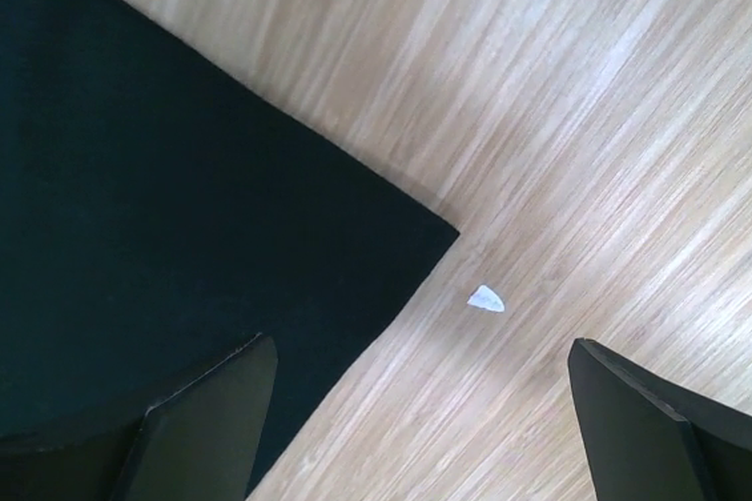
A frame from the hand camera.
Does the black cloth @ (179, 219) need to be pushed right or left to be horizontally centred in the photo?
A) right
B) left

A

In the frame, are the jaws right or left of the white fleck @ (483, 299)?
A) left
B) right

A

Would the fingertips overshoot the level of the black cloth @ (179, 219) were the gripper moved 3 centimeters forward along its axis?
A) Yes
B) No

B

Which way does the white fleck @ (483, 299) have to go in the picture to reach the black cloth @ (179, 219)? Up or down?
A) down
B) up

B

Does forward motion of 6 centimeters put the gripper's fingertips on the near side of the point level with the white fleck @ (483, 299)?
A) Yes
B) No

B

